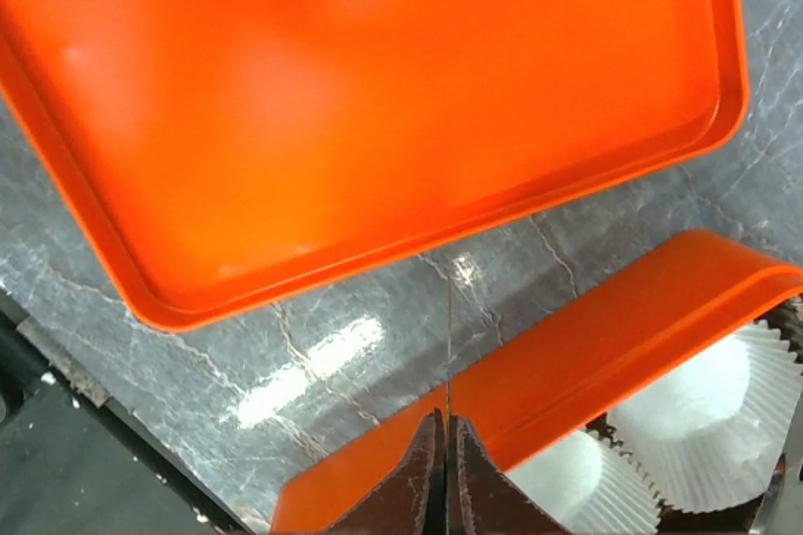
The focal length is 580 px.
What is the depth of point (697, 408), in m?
0.23
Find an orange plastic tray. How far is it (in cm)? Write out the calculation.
Pixel: (249, 151)
Edges: (44, 161), (678, 161)
Span in the image = 678 − 44 = 634 px
Real span ≈ 18.5 cm
Depth = focal length × real span ÷ span in the image = 580 × 18.5 ÷ 634 = 16.9 cm
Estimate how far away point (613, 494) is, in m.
0.23
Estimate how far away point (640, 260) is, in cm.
20.3
